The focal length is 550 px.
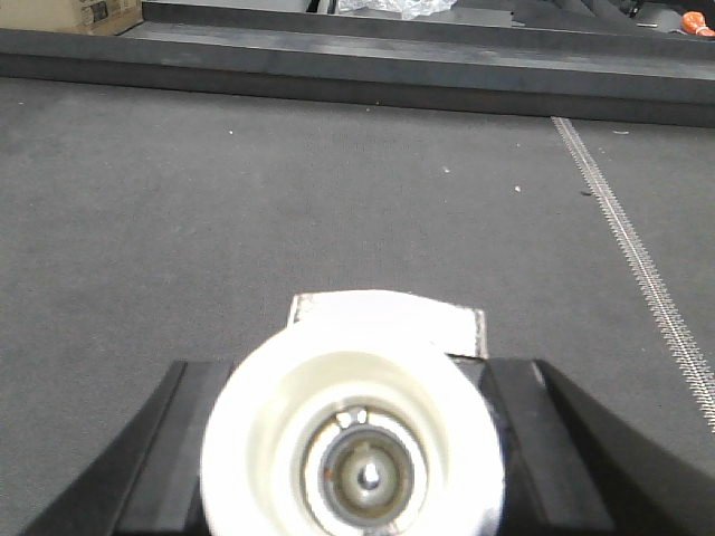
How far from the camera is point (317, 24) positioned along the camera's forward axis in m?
1.110

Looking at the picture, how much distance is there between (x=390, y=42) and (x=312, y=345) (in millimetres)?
1095

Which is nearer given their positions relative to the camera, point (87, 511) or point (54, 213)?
point (87, 511)

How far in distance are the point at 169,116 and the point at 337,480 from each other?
81.7 centimetres

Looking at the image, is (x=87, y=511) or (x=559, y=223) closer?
(x=87, y=511)

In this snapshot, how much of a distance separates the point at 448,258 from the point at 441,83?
370 mm

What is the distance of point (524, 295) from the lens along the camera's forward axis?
0.571 m

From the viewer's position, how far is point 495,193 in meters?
0.716

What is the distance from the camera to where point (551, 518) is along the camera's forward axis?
0.072 m

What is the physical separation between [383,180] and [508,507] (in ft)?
2.154

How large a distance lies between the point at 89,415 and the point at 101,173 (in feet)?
1.197

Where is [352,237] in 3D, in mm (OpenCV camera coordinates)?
(-5, -14, 628)

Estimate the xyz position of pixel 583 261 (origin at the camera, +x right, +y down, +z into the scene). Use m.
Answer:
(0.253, 0.013, 0.618)

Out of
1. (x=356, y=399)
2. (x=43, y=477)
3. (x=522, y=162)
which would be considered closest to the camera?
(x=356, y=399)

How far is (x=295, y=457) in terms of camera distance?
0.089 m

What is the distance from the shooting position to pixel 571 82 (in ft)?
2.811

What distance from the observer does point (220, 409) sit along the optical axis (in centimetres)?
8.6

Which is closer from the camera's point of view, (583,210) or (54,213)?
(54,213)

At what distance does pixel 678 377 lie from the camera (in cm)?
49.8

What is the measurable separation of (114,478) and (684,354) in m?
0.560

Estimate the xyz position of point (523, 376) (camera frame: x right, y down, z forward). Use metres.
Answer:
(0.030, 0.023, 0.100)

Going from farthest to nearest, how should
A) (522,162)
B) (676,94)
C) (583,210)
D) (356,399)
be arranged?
(676,94) → (522,162) → (583,210) → (356,399)

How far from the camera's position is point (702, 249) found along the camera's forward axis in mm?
647
